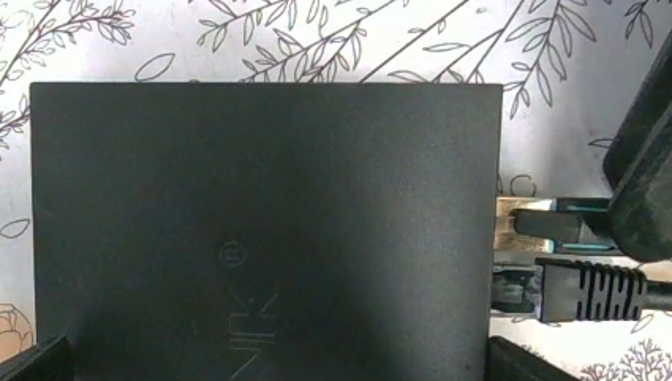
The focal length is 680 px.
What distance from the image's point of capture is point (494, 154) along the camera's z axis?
0.449 feet

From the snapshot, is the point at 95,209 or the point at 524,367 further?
the point at 95,209

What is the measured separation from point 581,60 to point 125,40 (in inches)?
4.26

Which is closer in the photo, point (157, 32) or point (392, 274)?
point (392, 274)

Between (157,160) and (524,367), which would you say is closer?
(524,367)

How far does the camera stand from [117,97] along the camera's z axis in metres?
0.143

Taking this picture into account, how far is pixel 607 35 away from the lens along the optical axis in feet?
0.531

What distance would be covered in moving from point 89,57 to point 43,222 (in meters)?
0.047

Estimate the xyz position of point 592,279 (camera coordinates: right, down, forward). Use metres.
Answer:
(0.054, 0.019, 0.147)

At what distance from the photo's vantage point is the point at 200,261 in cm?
14.2

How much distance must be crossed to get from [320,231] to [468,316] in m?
0.035

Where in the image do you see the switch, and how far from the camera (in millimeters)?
(263,269), 141 millimeters

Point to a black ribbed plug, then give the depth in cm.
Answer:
(581,290), 14.7 cm

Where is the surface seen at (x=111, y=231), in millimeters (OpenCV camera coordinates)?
(-49, 9, 144)

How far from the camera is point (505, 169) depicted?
0.164m

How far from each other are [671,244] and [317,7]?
93 mm

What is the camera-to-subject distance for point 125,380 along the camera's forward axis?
0.143m

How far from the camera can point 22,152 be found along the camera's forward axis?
17.1 cm

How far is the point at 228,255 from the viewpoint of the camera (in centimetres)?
14.2
